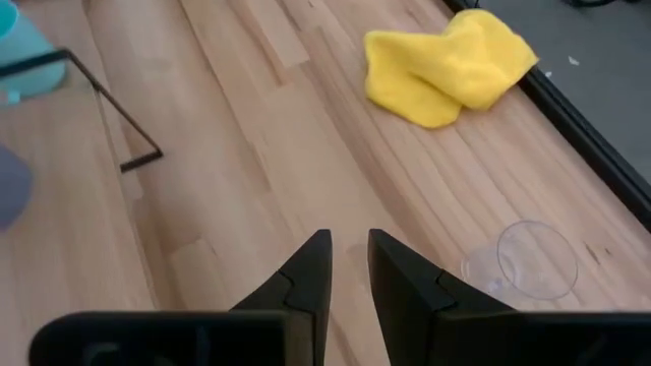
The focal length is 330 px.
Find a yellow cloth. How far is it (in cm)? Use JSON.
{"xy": [448, 67], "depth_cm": 42.4}
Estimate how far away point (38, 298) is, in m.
0.21
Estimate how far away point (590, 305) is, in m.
0.36
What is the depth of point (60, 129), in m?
0.26
